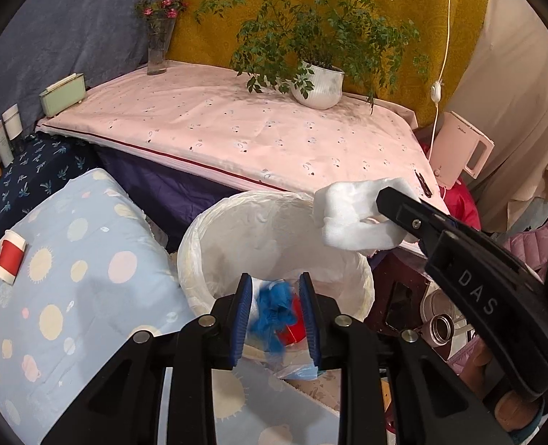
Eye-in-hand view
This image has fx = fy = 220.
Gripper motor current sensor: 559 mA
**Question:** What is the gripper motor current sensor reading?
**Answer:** 559 mA

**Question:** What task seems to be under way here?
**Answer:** It looks like rubbish is being put into a bin.

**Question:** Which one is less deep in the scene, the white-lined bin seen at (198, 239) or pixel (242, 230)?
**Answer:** The white-lined bin seen at (198, 239) is the nearer one.

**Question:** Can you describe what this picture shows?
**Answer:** A black gripper is over a round white-lined bin with blue and red items inside, between a pale blue surface with white dots and a table with a pink cloth and a potted plant.

